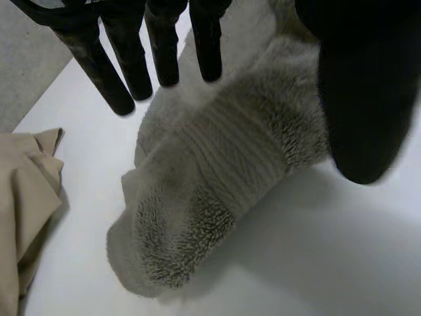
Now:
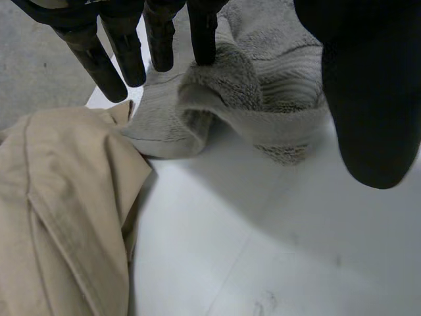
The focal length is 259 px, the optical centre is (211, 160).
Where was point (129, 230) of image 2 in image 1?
[30, 261]
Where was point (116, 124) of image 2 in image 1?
[41, 150]
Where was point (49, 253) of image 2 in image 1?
out of view
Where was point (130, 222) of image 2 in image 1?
[32, 254]
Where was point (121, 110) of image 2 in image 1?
[49, 137]
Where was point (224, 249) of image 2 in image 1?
[108, 287]
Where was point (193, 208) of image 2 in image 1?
[91, 244]
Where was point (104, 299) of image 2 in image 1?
out of view
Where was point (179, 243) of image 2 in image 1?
[72, 278]
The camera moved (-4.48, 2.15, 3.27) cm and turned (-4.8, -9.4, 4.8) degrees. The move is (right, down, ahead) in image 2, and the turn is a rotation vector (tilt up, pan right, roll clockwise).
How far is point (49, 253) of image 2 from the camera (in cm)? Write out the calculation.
Match in image 1: out of view, so can't triangulate
Depth by eye ≈ 17.1 cm
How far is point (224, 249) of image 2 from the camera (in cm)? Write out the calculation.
Match in image 1: (108, 287)
Lens distortion: small
Corrected for the turn = (108, 287) rotated by (4.8, 9.4, -4.8) degrees = (166, 262)
Shift in x = 166 - 224 = -58 px
Pixels from centre = 166 - 211 = -45 px
Depth = (focal length × move right - pixels from centre × move ahead) / shift = (259 × (-4.48) - (-45) × 3.27) / (-58) = (-1160.32 - (-147.15)) / (-58) = -1013.17 / (-58) = 17.5 cm
